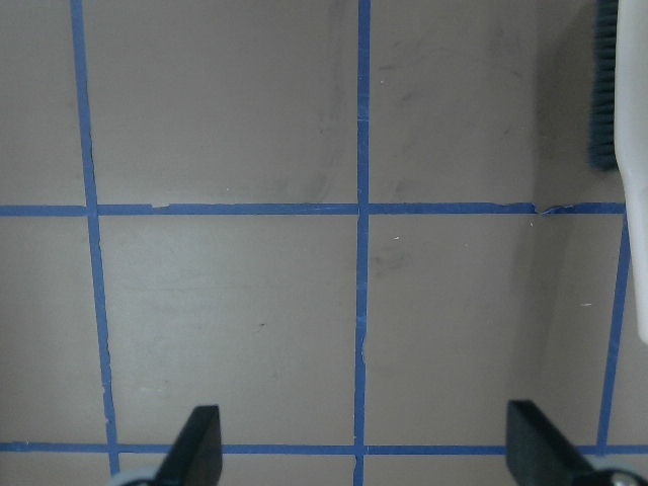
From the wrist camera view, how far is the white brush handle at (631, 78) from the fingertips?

about 33.8 centimetres

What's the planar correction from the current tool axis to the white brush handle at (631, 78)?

right: 21.5 centimetres; up: 16.4 centimetres

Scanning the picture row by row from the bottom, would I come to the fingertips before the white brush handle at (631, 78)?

yes

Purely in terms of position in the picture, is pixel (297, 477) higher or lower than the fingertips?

lower

